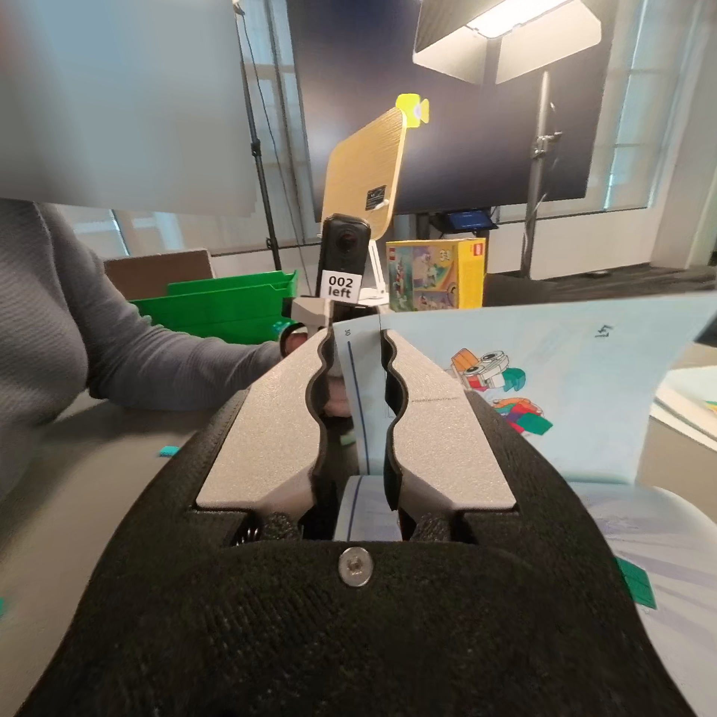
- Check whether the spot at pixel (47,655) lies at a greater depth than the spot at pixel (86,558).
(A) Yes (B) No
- (B)
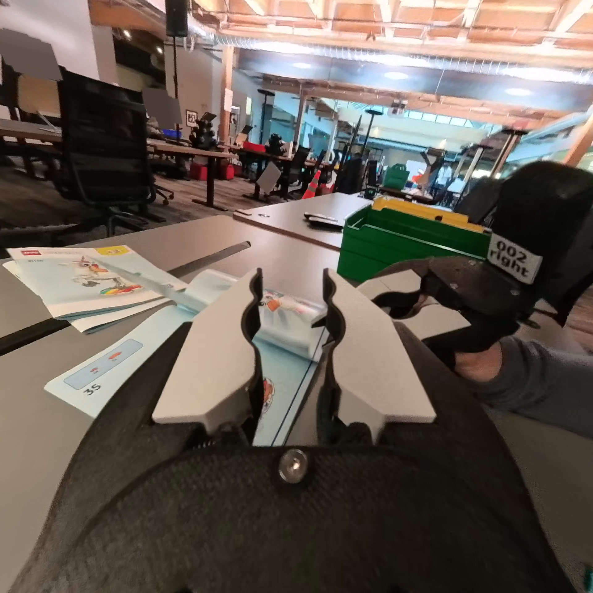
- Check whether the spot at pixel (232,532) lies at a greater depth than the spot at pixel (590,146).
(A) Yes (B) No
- (B)
